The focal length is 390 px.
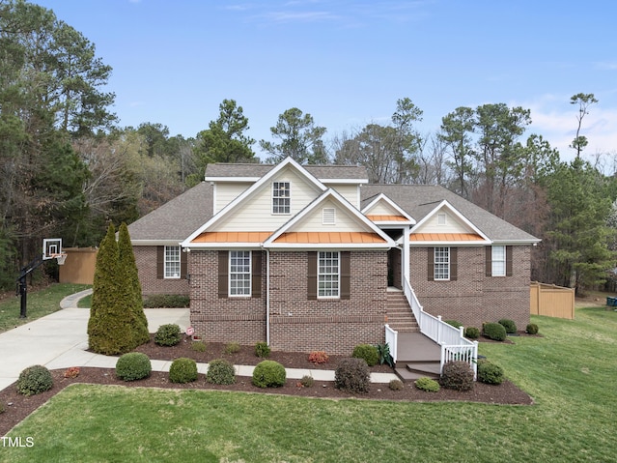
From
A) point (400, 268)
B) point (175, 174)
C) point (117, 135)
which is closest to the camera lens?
point (400, 268)

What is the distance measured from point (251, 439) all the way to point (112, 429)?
2819mm

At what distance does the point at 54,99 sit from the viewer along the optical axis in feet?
104

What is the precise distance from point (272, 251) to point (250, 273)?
51.6 inches

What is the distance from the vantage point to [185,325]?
635 inches

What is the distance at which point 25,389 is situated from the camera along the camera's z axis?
9.13 meters

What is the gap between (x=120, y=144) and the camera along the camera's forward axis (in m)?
38.0

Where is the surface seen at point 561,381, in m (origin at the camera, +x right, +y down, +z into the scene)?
(8.25, 4.88, 12.58)

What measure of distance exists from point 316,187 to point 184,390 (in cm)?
824

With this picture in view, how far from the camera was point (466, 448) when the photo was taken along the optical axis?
313 inches

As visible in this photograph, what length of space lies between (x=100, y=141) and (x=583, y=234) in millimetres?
43030

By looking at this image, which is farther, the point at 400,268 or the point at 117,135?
the point at 117,135

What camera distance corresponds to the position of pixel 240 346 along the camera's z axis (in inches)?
532

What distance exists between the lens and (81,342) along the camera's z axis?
13.3 metres

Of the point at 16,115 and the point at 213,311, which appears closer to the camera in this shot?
the point at 213,311

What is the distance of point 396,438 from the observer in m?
8.16

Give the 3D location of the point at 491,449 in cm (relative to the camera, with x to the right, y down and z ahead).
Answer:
(378, 450, 794)

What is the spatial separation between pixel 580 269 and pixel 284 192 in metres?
29.1

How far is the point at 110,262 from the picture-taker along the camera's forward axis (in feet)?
40.1

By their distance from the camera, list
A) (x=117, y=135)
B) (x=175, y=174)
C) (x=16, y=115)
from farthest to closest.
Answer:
(x=175, y=174)
(x=117, y=135)
(x=16, y=115)

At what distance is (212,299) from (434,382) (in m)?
7.68

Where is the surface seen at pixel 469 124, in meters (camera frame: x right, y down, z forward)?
(18.54, -12.33, 44.30)

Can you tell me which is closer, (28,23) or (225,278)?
(225,278)
